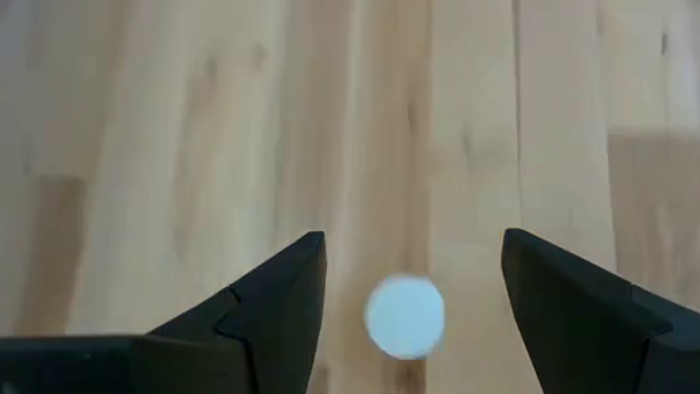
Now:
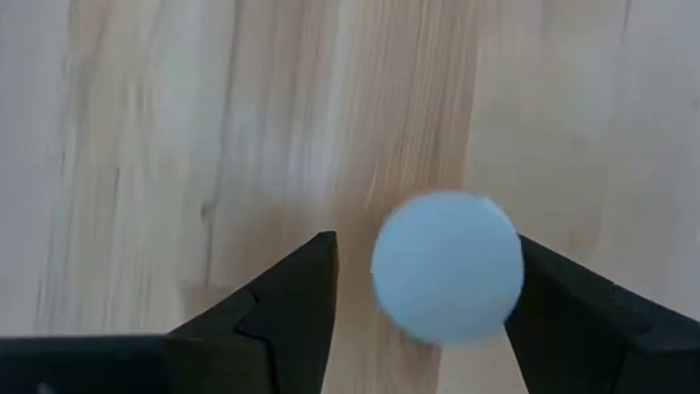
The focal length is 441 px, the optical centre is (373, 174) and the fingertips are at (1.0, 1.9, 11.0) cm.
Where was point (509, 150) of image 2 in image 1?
[455, 252]
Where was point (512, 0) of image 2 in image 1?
[446, 154]
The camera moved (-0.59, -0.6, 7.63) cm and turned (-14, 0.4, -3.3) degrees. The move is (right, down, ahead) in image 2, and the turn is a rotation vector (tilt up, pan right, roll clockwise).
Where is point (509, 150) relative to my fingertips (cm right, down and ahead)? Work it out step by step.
Match in image 1: (455, 252)
Lens distortion: small
Corrected for the turn = (455, 252) rotated by (14, -0.4, 3.3) degrees = (449, 148)
Disparity in x = 449 - 509 = -60 px
Pixels from centre = 449 - 373 = 76 px
Depth = (focal length × move right - pixels from centre × move ahead) / disparity = (441 × (-0.59) - 76 × 7.63) / (-60) = (-260.19 - 579.88) / (-60) = -840.07 / (-60) = 14.0 cm
Right of the camera = (x - centre x) × depth / focal length = (509 - 373) × 14.0 / 441 = 4.3 cm
Down from the camera = (y - centre y) × depth / focal length = (150 - 174) × 14.0 / 441 = -0.8 cm
Offset = (right, down, depth) - fingertips = (4.3, -0.8, 14.0) - (1.0, 1.9, 11.0) = (3.3, -2.7, 3.0) cm
Between the fingers? no
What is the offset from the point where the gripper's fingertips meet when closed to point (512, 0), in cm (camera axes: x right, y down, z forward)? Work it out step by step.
Match in image 1: (446, 154)
Lens distortion: small
Corrected for the turn = (446, 154) rotated by (14, -0.4, 3.3) degrees = (450, 47)
Disparity in x = 450 - 512 = -62 px
Pixels from centre = 450 - 373 = 77 px
Depth = (focal length × move right - pixels from centre × move ahead) / disparity = (441 × (-0.59) - 77 × 7.63) / (-62) = (-260.19 - 587.51) / (-62) = -847.7 / (-62) = 13.7 cm
Right of the camera = (x - centre x) × depth / focal length = (512 - 373) × 13.7 / 441 = 4.3 cm
Down from the camera = (y - centre y) × depth / focal length = (0 - 174) × 13.7 / 441 = -5.4 cm
Offset = (right, down, depth) - fingertips = (4.3, -5.4, 13.7) - (1.0, 1.9, 11.0) = (3.3, -7.3, 2.7) cm
Between the fingers? no
